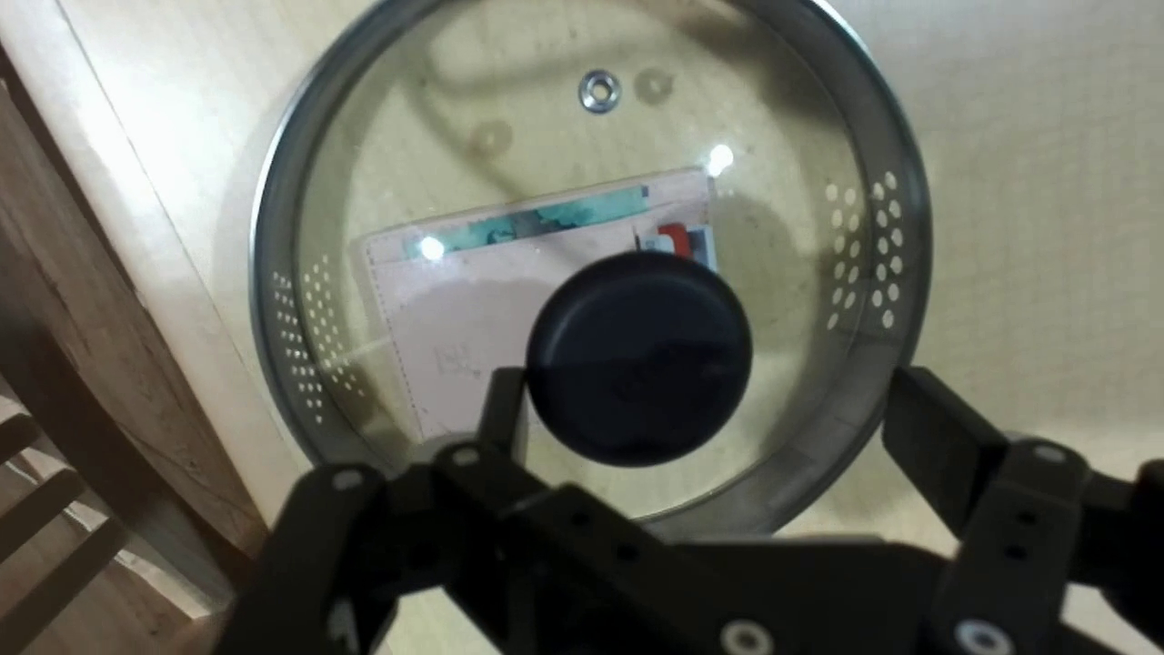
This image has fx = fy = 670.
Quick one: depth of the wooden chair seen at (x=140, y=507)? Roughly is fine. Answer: 20 inches
